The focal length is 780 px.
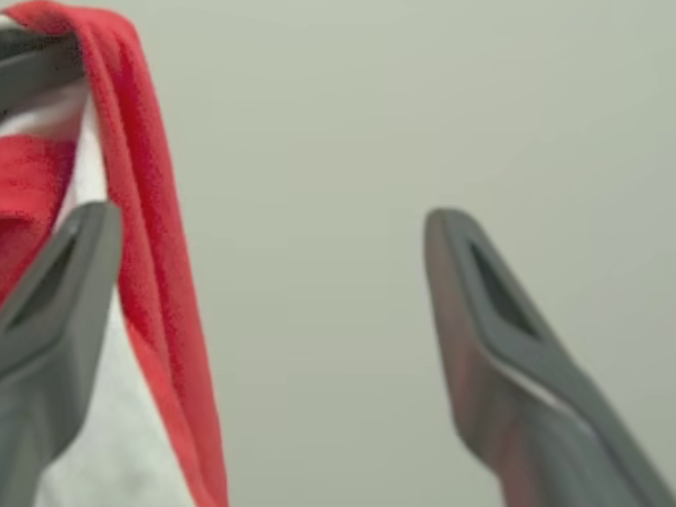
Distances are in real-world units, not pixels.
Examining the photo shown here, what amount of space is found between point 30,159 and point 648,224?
61.2 cm

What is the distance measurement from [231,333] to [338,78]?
0.285 meters

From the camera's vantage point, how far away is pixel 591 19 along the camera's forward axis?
623mm

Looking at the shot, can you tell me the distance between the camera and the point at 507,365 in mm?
79

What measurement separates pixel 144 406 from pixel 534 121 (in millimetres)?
587

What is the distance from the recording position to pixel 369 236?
2.402 ft

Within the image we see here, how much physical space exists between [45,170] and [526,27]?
1.907 feet

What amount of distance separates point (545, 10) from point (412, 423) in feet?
1.308

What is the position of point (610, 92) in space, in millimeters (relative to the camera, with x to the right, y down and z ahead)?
(217, -130, 634)

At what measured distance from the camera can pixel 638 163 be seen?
2.113 ft

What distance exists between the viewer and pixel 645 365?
0.686m

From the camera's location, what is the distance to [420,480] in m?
0.783

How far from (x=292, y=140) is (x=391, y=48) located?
5.03 inches

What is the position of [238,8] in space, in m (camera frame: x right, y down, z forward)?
(-0.095, -0.230, 0.710)

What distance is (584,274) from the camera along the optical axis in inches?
26.80

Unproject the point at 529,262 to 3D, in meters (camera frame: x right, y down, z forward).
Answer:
(0.163, 0.007, 0.690)

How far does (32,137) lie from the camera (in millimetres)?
126

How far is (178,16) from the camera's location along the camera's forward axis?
2.396 ft
